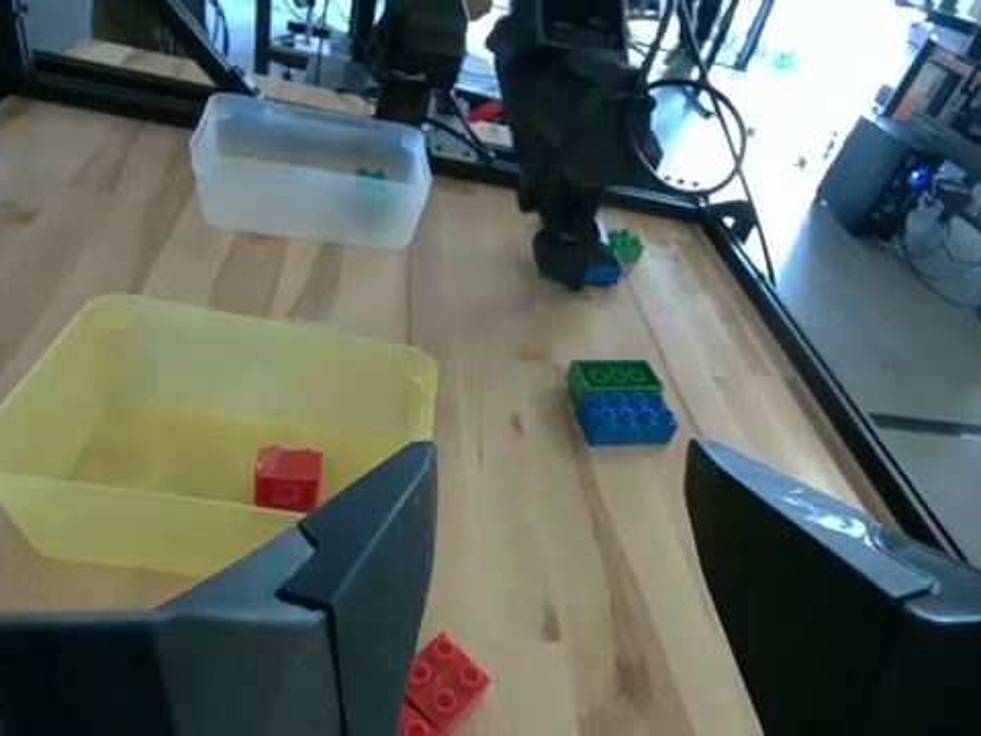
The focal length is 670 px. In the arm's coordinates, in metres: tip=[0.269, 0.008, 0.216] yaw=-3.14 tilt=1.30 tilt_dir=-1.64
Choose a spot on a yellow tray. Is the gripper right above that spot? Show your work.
Yellow tray: at (92, 418)
Where the gripper would land: below the image
Offset right in the image ~ -0.194 m
Offset up in the image ~ 0.191 m
Image right, in the arm's axes = (cos(yaw), sin(yaw)) = (cos(-3.14), sin(-3.14)) = (-1.000, -0.002)
Image up, in the arm's axes = (-sin(yaw), cos(yaw)) = (0.002, -1.000)
Move = offset right * image right + offset up * image up = -0.194 * (-1.000, -0.002) + 0.191 * (0.002, -1.000) = (0.194, -0.191) m
Target = tip + move = (0.269, 0.008) + (0.194, -0.191) = (0.463, -0.183) m
Distance to move = sqrt(0.194**2 + (-0.191)**2) = 0.272 m
Lined up (within 0.02 m)? 0.272 >= 0.02, so no
